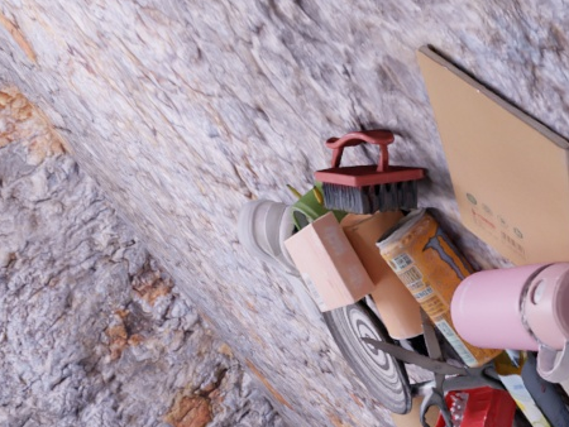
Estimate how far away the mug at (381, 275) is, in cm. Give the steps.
Edges: (372, 213), (396, 339)
Physical size across the view ≈ 12.3 cm
Size in the image = √((396 − 372)² + (339 − 213)²) = 128 px
Focal length ≈ 1160 px
Depth = focal length × physical size ÷ size in the image = 1160 × 12.3 ÷ 128 = 111.5 cm
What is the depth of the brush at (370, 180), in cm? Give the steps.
Edges: (314, 173), (426, 173)
Physical size across the view ≈ 9.9 cm
Size in the image = 426 − 314 = 112 px
Depth = focal length × physical size ÷ size in the image = 1160 × 9.9 ÷ 112 = 102.5 cm
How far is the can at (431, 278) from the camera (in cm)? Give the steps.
Edges: (398, 223), (497, 356)
Physical size across the view ≈ 15.0 cm
Size in the image = √((497 − 398)² + (356 − 223)²) = 166 px
Depth = focal length × physical size ÷ size in the image = 1160 × 15.0 ÷ 166 = 104.8 cm
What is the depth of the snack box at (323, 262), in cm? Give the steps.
Edges: (307, 225), (351, 304)
Physical size across the view ≈ 8.9 cm
Size in the image = √((351 − 307)² + (304 − 225)²) = 90 px
Depth = focal length × physical size ÷ size in the image = 1160 × 8.9 ÷ 90 = 114.7 cm
